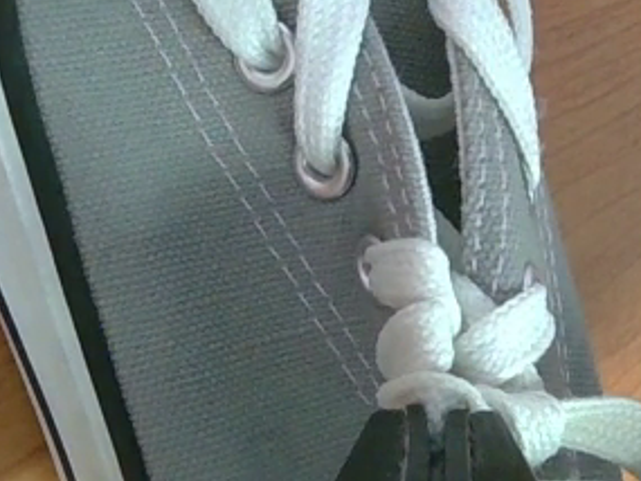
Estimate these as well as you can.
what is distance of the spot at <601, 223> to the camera 21.1 cm
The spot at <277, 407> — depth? 12.4 cm
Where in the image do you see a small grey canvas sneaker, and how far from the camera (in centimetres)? <172, 279>, 12.2 cm
